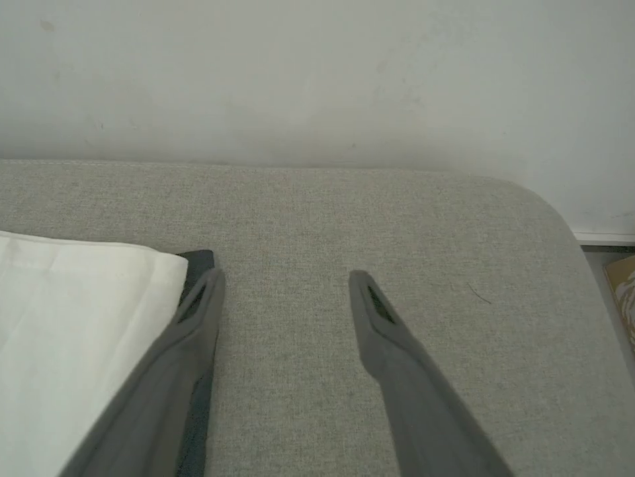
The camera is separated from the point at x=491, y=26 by 0.243m.
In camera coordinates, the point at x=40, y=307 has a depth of 0.173m.
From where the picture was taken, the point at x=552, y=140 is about 0.372m away.
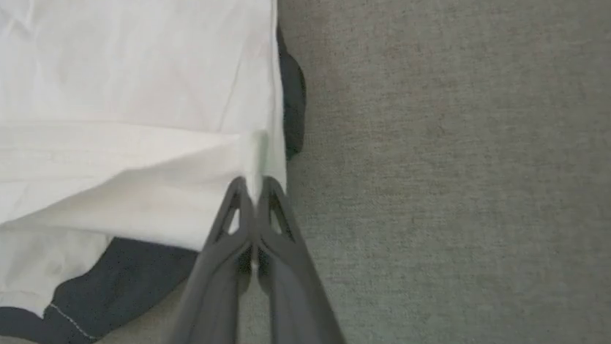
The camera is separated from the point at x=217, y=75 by 0.143m.
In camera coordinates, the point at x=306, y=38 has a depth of 0.168m.
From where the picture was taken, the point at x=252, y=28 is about 0.144m away.
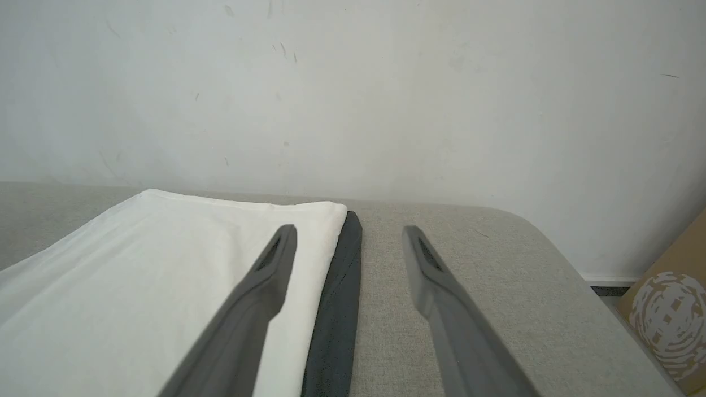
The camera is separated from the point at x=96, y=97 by 0.486m.
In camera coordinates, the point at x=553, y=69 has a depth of 0.447m.
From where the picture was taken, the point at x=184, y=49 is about 0.439m away.
